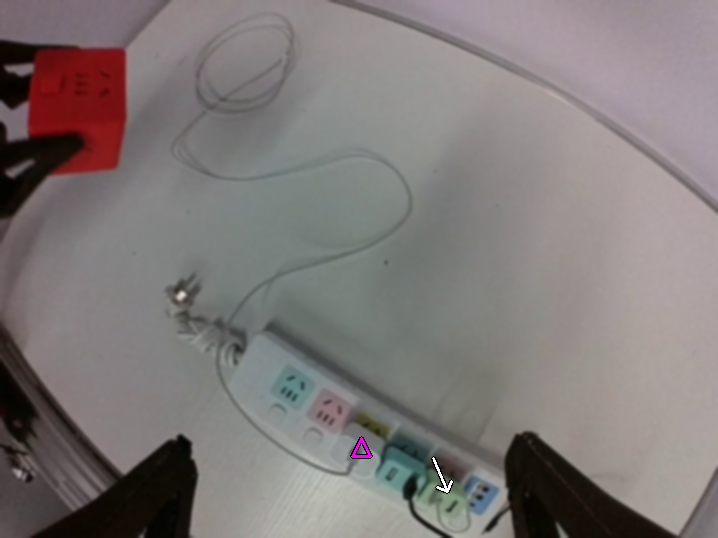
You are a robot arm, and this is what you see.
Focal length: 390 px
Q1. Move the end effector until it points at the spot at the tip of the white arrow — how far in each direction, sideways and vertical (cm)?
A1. 8 centimetres right, 20 centimetres down

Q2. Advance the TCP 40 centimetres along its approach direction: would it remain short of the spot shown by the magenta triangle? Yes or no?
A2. no

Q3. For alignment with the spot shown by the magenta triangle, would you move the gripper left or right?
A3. right

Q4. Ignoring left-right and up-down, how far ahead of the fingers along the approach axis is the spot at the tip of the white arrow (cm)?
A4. approximately 10 centimetres

